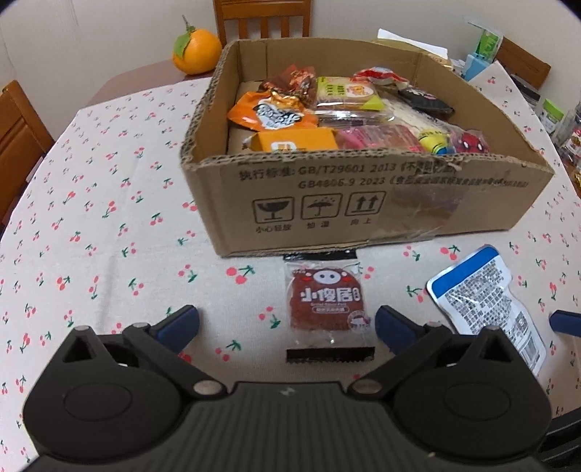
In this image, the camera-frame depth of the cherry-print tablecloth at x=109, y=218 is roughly 0.192 metres.
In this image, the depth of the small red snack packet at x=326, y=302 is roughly 0.155 metres.
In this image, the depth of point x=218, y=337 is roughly 0.144 metres.
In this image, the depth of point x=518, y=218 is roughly 0.167 metres.
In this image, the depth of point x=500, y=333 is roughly 0.070 metres.
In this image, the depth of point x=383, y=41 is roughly 0.313 metres.
